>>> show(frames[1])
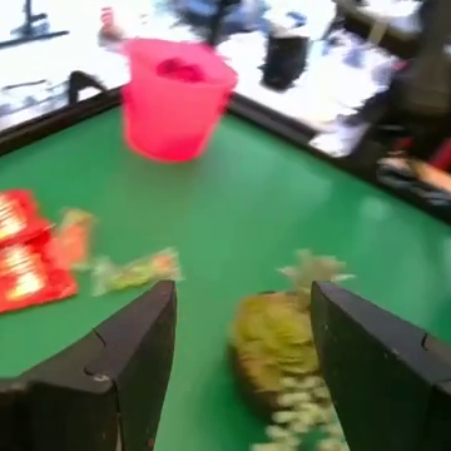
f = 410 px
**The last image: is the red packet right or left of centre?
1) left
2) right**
1) left

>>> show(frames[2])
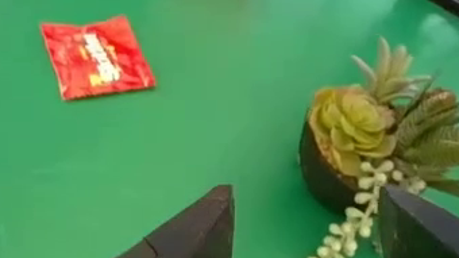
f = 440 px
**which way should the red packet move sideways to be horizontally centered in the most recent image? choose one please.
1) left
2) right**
2) right

